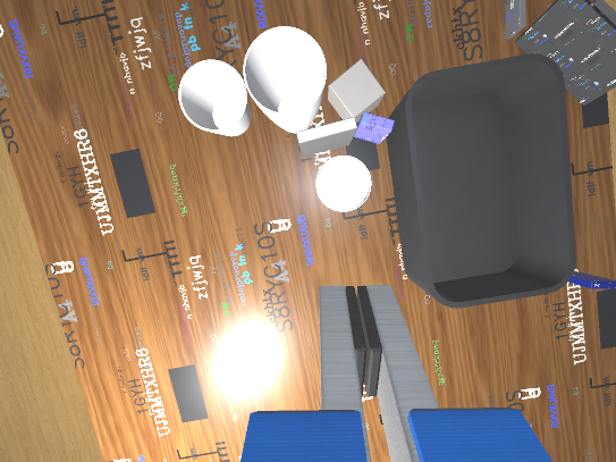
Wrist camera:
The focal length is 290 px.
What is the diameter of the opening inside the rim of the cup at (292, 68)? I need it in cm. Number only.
8.7
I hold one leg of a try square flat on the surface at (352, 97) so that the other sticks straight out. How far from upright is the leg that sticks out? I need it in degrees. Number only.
0
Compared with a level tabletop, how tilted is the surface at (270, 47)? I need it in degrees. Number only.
87
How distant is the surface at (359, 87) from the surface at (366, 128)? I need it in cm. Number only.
5.7
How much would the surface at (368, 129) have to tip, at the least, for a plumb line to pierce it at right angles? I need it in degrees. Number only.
89
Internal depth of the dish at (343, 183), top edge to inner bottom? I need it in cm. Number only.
1.4
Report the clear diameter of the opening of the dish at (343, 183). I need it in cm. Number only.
8.5
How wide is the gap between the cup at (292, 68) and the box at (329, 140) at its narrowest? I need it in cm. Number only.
1.0
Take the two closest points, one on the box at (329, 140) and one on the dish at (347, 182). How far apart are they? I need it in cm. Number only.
1.5
